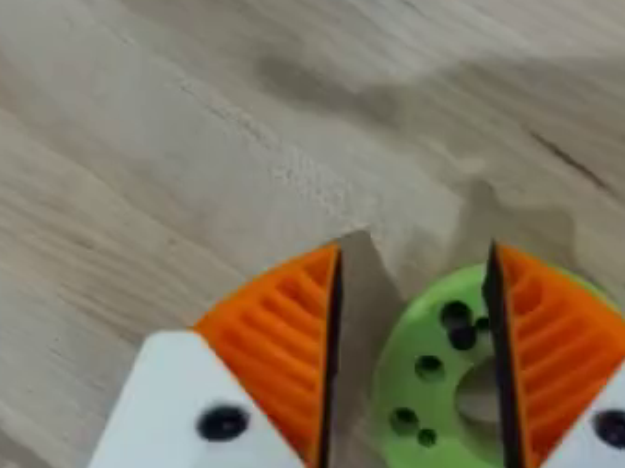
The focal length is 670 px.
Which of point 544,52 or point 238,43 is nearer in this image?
point 544,52

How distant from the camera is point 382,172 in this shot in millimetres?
224

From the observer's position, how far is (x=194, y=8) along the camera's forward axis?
0.233m

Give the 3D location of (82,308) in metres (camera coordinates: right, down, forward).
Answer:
(-0.081, 0.027, 0.253)

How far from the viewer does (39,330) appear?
0.844 feet

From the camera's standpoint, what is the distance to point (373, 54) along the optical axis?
0.727 ft

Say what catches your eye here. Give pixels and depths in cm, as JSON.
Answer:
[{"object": "small green disc", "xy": [434, 380], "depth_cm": 21.2}]

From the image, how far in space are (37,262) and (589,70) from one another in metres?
0.200

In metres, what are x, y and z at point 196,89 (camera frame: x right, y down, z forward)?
(-0.038, -0.049, 0.236)

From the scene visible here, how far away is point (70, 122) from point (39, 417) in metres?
0.108

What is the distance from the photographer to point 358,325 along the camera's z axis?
0.757 feet

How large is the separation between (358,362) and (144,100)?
0.115 metres

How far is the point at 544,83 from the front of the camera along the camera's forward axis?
0.210 metres

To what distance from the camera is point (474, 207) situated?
219 mm

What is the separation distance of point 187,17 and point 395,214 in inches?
3.76

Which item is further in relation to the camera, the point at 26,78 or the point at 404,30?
the point at 26,78

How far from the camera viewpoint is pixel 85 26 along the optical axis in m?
0.242

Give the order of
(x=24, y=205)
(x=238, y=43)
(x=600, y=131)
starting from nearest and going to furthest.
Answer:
(x=600, y=131)
(x=238, y=43)
(x=24, y=205)
